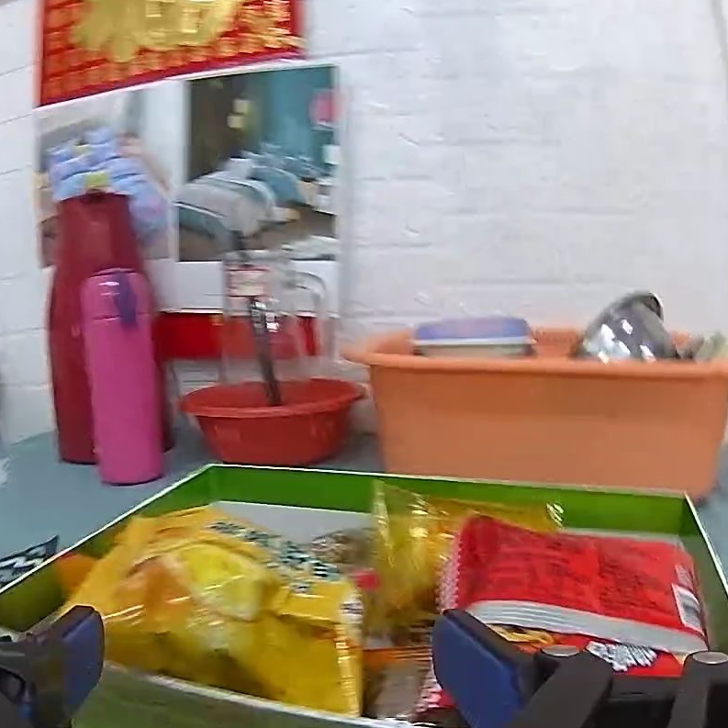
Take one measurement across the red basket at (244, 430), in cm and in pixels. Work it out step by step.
Actual size ~ 13.8 cm
Edge pixels: (201, 428), (348, 419)
Apparent size = sqrt((348 - 201)**2 + (428 - 419)**2) = 147 px
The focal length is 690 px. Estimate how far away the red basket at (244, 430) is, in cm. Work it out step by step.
Depth = focal length * actual size / apparent size = 690 * 13.8 / 147 = 64.8 cm
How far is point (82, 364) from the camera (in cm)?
68.5
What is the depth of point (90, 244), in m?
0.663
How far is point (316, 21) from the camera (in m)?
0.645
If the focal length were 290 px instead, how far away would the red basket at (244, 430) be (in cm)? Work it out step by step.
Depth = focal length * actual size / apparent size = 290 * 13.8 / 147 = 27.2 cm
